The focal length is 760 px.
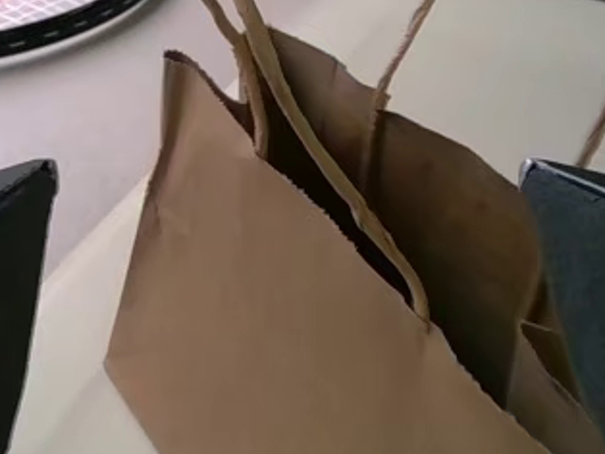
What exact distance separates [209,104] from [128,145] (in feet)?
0.713

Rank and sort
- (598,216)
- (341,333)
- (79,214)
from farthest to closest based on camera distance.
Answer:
(79,214) → (341,333) → (598,216)

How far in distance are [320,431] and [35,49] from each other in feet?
1.257

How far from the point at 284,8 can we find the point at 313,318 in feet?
1.398

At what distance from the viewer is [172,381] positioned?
29.3 cm

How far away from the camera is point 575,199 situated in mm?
96

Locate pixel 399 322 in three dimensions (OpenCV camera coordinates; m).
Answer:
(0.024, 0.023, 0.195)

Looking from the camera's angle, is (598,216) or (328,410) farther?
(328,410)

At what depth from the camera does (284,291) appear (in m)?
0.230

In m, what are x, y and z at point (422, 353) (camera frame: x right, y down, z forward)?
(0.029, 0.030, 0.191)

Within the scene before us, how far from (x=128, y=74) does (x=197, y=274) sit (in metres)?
0.278

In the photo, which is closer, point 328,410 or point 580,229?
point 580,229

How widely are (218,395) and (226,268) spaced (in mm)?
49

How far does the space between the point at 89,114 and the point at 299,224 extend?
0.290 m

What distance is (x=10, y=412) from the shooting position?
0.274 ft

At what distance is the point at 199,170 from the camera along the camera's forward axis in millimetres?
257

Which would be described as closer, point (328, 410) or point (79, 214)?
point (328, 410)

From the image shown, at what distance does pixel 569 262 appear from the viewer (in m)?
0.098

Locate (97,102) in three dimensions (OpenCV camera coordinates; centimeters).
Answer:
(-13.3, -8.0, 47.7)

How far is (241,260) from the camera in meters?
0.246

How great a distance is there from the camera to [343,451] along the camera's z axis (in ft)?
0.731

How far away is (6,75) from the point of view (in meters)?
0.491

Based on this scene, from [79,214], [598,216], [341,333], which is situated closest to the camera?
[598,216]
